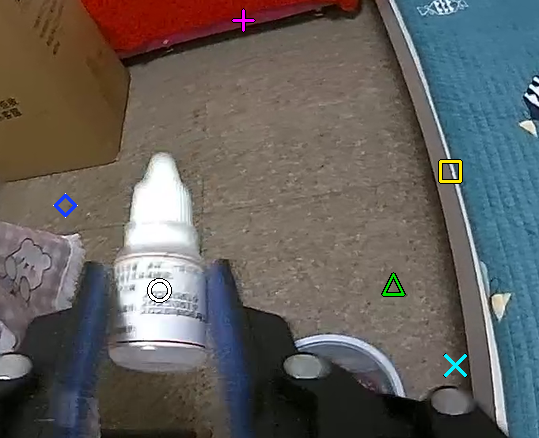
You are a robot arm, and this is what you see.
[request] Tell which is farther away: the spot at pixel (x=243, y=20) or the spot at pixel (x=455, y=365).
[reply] the spot at pixel (x=243, y=20)
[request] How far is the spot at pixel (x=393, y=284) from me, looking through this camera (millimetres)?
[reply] around 1030 millimeters
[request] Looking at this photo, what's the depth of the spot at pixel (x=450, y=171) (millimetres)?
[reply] around 686 millimeters
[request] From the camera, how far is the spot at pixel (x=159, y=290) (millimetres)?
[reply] around 115 millimeters
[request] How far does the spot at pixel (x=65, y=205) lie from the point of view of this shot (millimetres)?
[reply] around 1332 millimeters
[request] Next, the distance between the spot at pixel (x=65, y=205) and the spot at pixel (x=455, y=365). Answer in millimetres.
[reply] around 1110 millimeters
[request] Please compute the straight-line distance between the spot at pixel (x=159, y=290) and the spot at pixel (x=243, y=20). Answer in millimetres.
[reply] around 1412 millimeters
